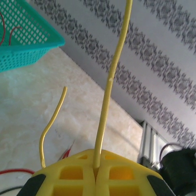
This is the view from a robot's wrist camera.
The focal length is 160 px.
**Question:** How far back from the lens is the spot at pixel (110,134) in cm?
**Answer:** 47.0 centimetres.

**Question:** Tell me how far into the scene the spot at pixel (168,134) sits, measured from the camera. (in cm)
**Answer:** 68.0 centimetres.

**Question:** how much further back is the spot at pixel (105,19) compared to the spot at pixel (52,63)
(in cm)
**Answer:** 8.1 centimetres.

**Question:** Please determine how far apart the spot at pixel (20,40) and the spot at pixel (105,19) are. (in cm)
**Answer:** 32.2 centimetres.

